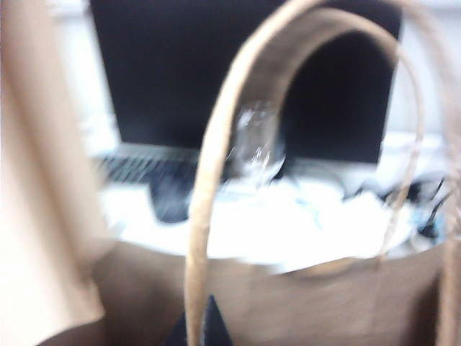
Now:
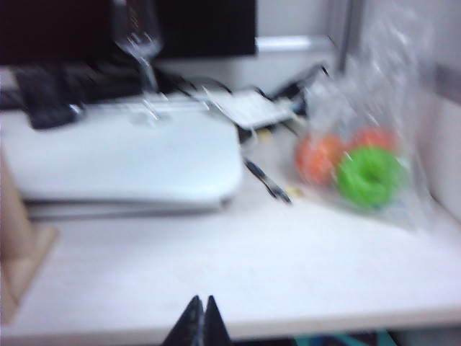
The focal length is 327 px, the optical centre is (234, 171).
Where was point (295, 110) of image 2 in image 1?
[420, 227]
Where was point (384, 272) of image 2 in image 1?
out of view
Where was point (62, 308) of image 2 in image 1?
out of view
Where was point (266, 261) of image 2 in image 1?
out of view
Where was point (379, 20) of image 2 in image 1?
out of view
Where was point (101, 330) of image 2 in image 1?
out of view
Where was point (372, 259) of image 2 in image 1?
out of view
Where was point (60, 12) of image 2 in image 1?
[186, 112]
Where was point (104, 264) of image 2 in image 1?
out of view
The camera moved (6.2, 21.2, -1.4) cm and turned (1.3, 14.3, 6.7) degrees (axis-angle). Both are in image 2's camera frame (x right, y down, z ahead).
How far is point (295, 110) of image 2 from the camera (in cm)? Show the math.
In image 1: (420, 227)
Lens distortion: small
With the camera's turn undone = (420, 227) rotated by (-1.3, -14.3, -6.7) degrees = (329, 213)
Shift in y = 213 − 110 = 103 px
Pixels from centre = 213 − 171 = 42 px
Depth = (focal length × move down − pixels from centre × move ahead) ÷ shift = (327 × 21.2 − 42 × (-1.4)) ÷ 103 = (6932.4 − (-58.8)) ÷ 103 = 6991.2 ÷ 103 = 67.9 cm
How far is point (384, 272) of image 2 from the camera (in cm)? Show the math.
In image 1: out of view, so can't triangulate
Estimated depth ≈ 32.3 cm
